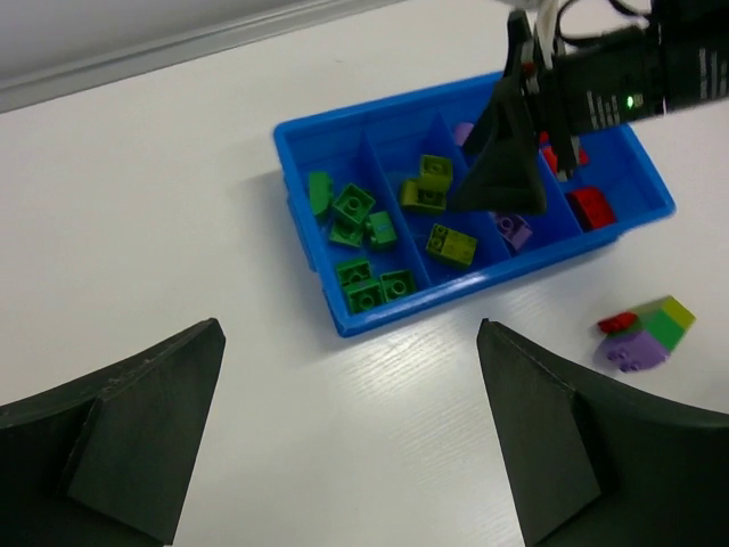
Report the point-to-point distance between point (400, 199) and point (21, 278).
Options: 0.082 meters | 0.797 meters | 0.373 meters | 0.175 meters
0.373 meters

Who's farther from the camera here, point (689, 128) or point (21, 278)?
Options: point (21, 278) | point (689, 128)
point (689, 128)

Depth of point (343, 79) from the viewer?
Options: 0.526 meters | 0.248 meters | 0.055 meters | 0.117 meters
0.526 meters

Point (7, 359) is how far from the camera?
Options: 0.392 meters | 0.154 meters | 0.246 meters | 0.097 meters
0.392 meters

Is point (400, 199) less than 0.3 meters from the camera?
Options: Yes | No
No

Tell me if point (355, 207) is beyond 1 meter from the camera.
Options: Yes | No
No

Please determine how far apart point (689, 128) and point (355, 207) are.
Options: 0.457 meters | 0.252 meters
0.457 meters

